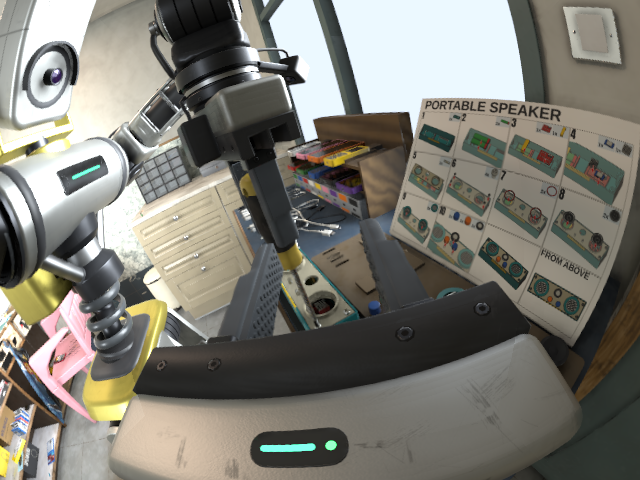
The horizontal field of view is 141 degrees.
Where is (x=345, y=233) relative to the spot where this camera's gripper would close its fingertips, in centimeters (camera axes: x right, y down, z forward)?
(6.0, -1.9, 45.1)

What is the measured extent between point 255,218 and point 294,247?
0.047m

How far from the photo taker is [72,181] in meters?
0.202

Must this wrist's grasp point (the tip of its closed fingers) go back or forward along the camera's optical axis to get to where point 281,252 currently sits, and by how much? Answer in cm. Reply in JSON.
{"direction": "forward", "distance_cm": 8.7}

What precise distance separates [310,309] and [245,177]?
0.167m

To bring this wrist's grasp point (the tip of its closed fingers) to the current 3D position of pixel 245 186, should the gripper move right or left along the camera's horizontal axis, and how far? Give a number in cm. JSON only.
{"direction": "left", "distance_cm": 6.1}

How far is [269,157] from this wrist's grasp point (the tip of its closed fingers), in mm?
80

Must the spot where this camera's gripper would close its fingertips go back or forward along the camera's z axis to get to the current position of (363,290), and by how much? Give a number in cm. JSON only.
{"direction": "forward", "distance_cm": 26.4}

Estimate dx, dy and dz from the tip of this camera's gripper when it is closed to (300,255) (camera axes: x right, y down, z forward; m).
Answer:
(-0.019, 0.011, 0.101)

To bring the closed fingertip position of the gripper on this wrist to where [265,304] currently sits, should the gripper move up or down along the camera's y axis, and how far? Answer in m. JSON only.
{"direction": "down", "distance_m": 0.025}

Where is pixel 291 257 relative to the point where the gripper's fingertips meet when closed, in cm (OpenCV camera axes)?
(-2.7, 1.3, 9.3)

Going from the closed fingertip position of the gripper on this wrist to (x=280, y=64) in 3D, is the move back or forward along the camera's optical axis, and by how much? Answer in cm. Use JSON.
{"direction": "forward", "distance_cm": 4.8}

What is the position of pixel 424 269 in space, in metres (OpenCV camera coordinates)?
(0.181, 0.051, 0.423)

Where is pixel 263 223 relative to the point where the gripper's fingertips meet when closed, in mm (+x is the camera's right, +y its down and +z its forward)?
(-48, -18, 68)

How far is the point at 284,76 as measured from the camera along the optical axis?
0.216m

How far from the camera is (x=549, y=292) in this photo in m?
0.247

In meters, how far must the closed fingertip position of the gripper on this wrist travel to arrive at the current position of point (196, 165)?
0.107

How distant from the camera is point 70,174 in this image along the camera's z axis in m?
0.200

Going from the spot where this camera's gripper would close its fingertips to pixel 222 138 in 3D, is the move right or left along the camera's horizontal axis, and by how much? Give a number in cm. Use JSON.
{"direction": "left", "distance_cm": 6.6}
